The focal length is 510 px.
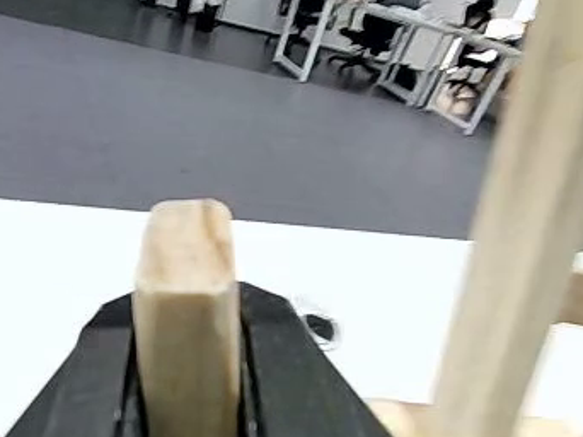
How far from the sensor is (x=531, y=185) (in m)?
0.197

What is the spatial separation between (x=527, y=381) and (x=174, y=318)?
7.68 inches

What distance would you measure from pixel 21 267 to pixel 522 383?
293 millimetres

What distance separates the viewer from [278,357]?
0.068 m

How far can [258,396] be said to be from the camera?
2.42 inches

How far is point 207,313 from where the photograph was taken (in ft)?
0.203

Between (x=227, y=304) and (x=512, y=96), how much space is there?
177 mm

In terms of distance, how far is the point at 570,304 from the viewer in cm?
21.6

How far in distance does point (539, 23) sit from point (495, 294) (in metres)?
0.097

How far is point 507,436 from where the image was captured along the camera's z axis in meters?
0.223

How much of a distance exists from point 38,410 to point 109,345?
0.043 ft

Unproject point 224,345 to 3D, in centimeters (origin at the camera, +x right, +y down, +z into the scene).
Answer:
(-0.8, 1.6, 6.3)

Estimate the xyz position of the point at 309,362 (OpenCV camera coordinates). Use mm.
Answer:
(2, 19, 67)

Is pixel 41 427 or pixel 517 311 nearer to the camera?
pixel 41 427

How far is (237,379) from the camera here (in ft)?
0.214

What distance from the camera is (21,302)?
0.957 feet

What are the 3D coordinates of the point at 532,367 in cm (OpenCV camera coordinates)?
(9.5, 6.0, 21.1)

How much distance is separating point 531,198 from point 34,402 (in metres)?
0.182

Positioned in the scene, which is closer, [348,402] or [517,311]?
[348,402]

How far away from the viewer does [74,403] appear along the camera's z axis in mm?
58
